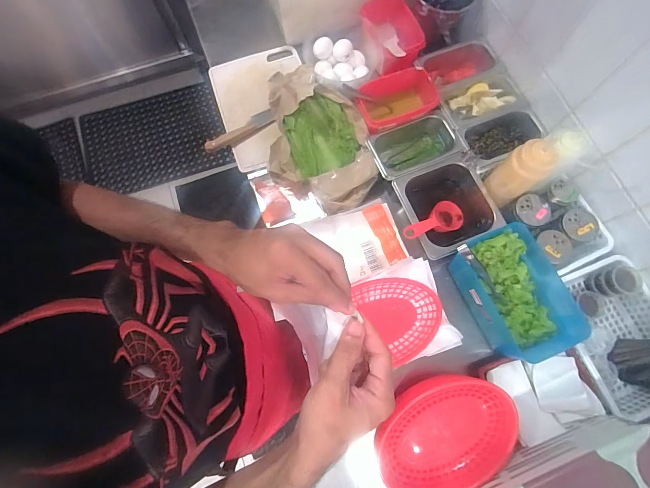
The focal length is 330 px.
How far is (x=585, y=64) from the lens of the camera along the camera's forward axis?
1.879 ft

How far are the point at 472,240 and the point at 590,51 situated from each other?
365 millimetres

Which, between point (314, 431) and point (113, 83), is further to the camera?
point (113, 83)

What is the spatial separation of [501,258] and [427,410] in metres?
0.292

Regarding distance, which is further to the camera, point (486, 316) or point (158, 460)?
point (486, 316)

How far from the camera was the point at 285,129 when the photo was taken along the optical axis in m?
0.699

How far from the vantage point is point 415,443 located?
0.528 meters

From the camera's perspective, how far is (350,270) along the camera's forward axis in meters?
0.659

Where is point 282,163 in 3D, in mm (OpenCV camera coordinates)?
(-90, -170, 709)

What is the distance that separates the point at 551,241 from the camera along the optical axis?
0.600 m

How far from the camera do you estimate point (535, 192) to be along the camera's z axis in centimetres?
64.5

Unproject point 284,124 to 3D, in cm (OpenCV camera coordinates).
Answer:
(-8.5, -24.9, 69.9)

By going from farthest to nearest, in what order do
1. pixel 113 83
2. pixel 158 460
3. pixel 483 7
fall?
pixel 113 83
pixel 483 7
pixel 158 460

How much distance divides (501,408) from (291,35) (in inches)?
34.15

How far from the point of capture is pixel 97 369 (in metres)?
0.254

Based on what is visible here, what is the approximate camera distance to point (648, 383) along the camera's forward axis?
588 millimetres

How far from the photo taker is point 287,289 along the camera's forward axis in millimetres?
325

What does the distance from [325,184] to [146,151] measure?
1.442m

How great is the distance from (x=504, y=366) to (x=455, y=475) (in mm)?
216

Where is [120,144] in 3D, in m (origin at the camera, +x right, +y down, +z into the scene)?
(-1.050, -0.511, 1.724)

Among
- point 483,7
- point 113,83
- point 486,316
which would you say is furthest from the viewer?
point 113,83

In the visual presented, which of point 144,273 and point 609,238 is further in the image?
point 609,238

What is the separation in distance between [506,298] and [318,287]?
1.523 ft
